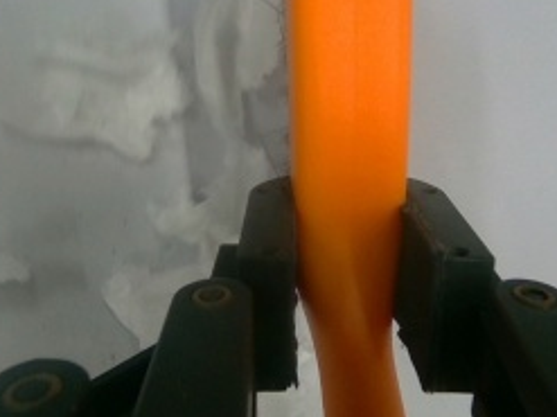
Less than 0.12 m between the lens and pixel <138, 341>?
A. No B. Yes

A. No

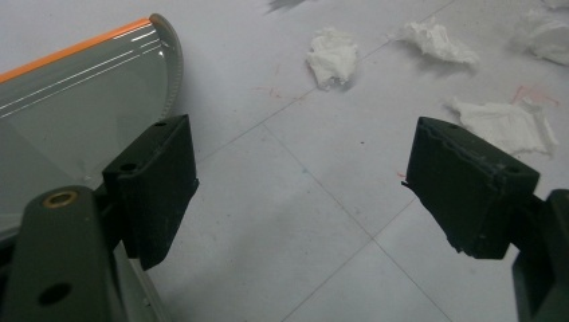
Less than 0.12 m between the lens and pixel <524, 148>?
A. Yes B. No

B. No

